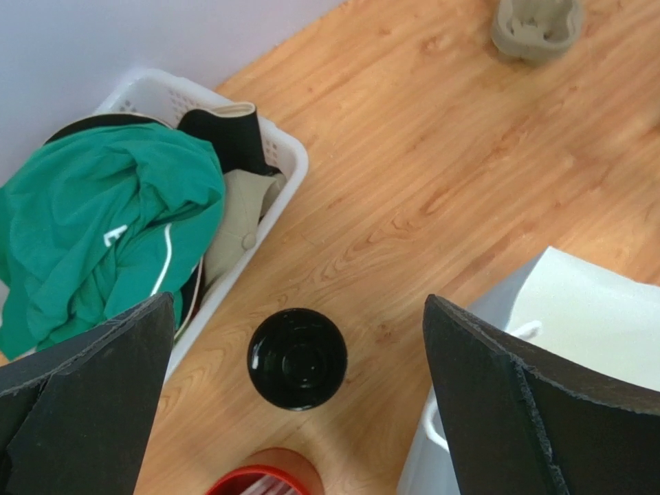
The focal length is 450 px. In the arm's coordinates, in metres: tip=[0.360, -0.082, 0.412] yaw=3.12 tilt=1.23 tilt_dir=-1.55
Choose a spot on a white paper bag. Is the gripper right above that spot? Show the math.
White paper bag: at (641, 332)
Going straight down, the gripper lands at: (329, 375)
Offset right in the image ≈ 0.233 m
Offset up in the image ≈ 0.026 m
Image right, in the arm's axes = (cos(yaw), sin(yaw)) = (cos(3.12), sin(3.12)) = (-1.000, 0.022)
Image up, in the arm's axes = (-sin(yaw), cos(yaw)) = (-0.022, -1.000)
Move = offset right × image right + offset up × image up = 0.233 × (-1.000, 0.022) + 0.026 × (-0.022, -1.000) = (-0.234, -0.021) m
Goal = tip + move = (0.360, -0.082) + (-0.234, -0.021) = (0.126, -0.103) m
Distance to move = √((-0.234)² + (-0.021)²) = 0.235 m
Lined up (within 0.02 m)? 0.235 ≥ 0.02, so no
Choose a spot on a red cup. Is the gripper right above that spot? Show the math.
Red cup: at (268, 465)
Going straight down, the gripper lands at: (329, 375)
Offset right in the image ≈ -0.054 m
Offset up in the image ≈ -0.075 m
Image right, in the arm's axes = (cos(yaw), sin(yaw)) = (cos(3.12), sin(3.12)) = (-1.000, 0.022)
Image up, in the arm's axes = (-sin(yaw), cos(yaw)) = (-0.022, -1.000)
Move = offset right × image right + offset up × image up = -0.054 × (-1.000, 0.022) + (-0.075) × (-0.022, -1.000) = (0.056, 0.074) m
Goal = tip + move = (0.360, -0.082) + (0.056, 0.074) = (0.416, -0.008) m
Distance to move = √(0.056² + 0.074²) = 0.093 m
Lined up (within 0.02 m)? 0.093 ≥ 0.02, so no
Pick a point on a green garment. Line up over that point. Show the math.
Green garment: at (112, 196)
Going straight down, the gripper lands at: (329, 375)
Offset right in the image ≈ -0.190 m
Offset up in the image ≈ 0.149 m
Image right, in the arm's axes = (cos(yaw), sin(yaw)) = (cos(3.12), sin(3.12)) = (-1.000, 0.022)
Image up, in the arm's axes = (-sin(yaw), cos(yaw)) = (-0.022, -1.000)
Move = offset right × image right + offset up × image up = -0.190 × (-1.000, 0.022) + 0.149 × (-0.022, -1.000) = (0.187, -0.153) m
Goal = tip + move = (0.360, -0.082) + (0.187, -0.153) = (0.547, -0.235) m
Distance to move = √(0.187² + (-0.153)²) = 0.242 m
Already lined up (within 0.02 m)? 0.242 ≥ 0.02, so no
